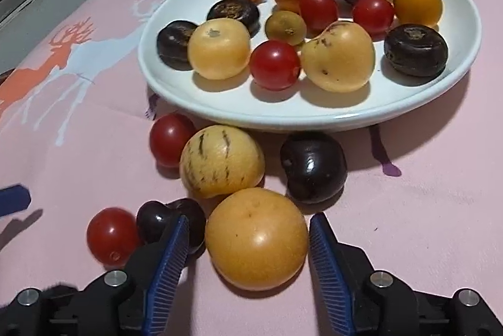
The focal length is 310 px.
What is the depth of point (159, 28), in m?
0.24
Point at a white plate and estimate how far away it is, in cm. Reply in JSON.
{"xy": [237, 102], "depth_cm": 18.9}
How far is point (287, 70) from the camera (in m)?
0.17
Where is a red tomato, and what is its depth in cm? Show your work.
Location: (273, 61)
Edges: (266, 41), (282, 89)
Apparent size = √((282 - 266)² + (89 - 41)²) = 51 px
Physical size ≈ 3.0 cm
Depth = focal length · physical size / apparent size = 310 · 3.0 / 51 = 18.2 cm
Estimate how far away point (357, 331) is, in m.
0.06
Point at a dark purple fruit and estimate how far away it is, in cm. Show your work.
Location: (312, 159)
Edges: (285, 173), (344, 159)
Apparent size = √((344 - 285)² + (173 - 159)²) = 61 px
Physical size ≈ 2.8 cm
Depth = focal length · physical size / apparent size = 310 · 2.8 / 61 = 14.2 cm
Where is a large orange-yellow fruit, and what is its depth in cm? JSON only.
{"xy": [257, 235], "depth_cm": 11.0}
